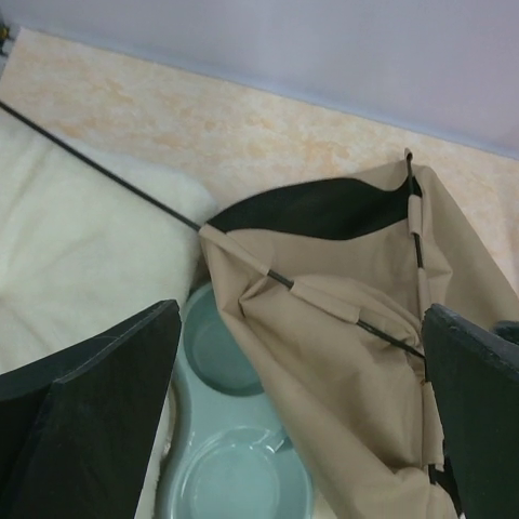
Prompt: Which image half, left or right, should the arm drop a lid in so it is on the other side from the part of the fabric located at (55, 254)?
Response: right

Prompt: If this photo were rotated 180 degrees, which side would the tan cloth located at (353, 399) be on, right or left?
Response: left

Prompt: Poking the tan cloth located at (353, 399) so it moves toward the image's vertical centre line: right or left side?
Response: right

